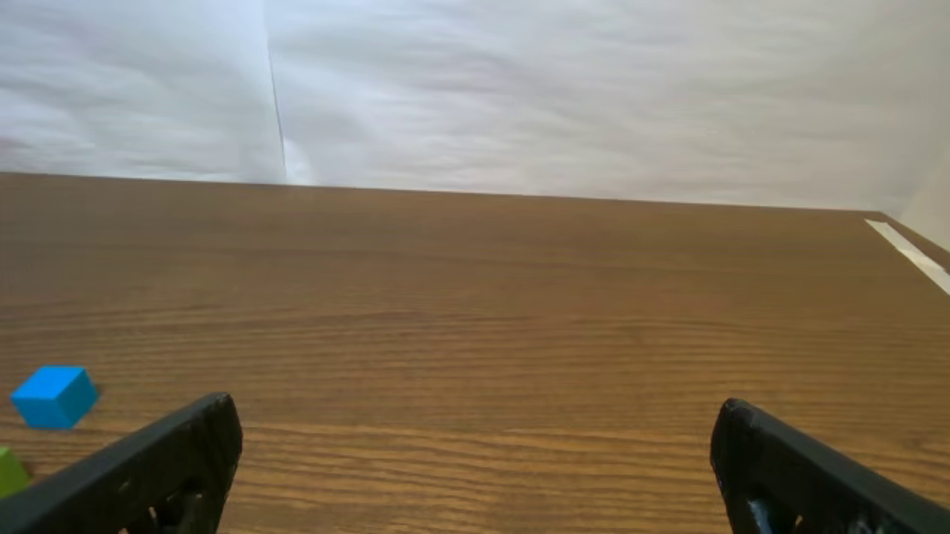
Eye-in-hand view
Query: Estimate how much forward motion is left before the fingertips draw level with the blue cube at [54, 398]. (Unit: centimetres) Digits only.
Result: 14.0
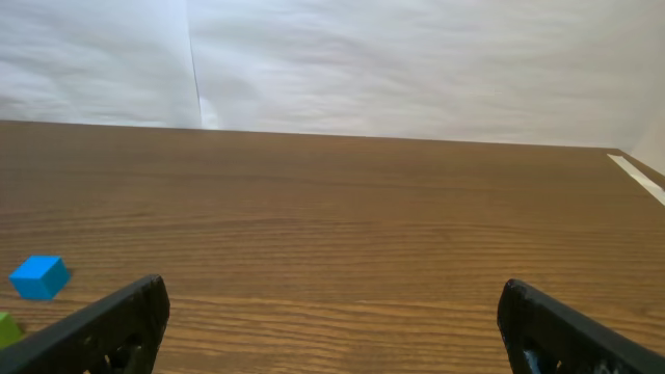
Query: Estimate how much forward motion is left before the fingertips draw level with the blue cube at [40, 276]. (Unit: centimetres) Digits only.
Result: 14.2
